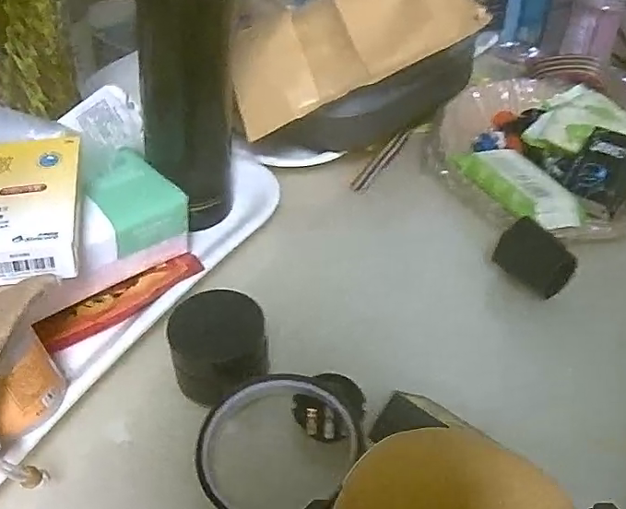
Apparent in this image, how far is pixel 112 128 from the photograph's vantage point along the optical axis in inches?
18.79

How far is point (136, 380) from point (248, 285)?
0.106 metres

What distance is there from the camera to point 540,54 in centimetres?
68.8

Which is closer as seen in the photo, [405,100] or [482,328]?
[482,328]

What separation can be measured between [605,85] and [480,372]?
38.3 cm

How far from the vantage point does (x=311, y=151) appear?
0.566m

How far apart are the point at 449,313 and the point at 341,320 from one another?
72 millimetres

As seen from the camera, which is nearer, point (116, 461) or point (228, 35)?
point (116, 461)

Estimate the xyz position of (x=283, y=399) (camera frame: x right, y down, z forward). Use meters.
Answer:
(-0.018, 0.083, 0.393)

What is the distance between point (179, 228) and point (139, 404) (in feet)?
0.405

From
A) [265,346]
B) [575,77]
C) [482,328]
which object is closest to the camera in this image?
[265,346]

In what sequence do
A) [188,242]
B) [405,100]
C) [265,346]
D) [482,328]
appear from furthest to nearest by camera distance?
[405,100] → [188,242] → [482,328] → [265,346]

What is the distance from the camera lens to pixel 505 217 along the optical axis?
50.6cm

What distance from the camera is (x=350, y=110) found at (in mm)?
530

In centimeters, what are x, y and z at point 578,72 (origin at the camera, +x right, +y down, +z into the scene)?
(25.9, -19.2, 64.4)

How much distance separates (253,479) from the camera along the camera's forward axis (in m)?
0.353

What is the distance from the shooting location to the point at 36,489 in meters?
0.347

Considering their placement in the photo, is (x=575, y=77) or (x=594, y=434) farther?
(x=575, y=77)

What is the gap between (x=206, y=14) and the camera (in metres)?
0.417

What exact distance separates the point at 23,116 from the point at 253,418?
27.4 cm

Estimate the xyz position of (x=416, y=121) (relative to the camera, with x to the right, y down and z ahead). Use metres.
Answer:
(0.088, -0.119, 0.598)

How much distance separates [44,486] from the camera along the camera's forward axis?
0.349m

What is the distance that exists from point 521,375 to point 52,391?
28.1cm
